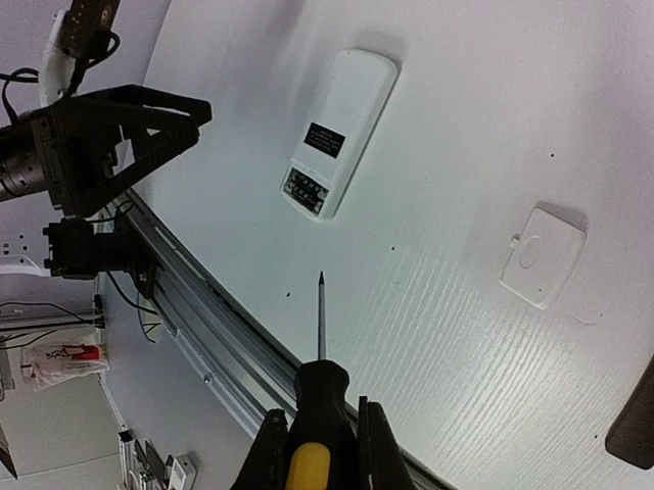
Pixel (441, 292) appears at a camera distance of 21 cm.
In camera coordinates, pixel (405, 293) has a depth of 23 cm.
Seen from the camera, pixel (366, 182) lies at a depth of 25 cm.
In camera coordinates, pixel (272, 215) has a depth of 32 cm.
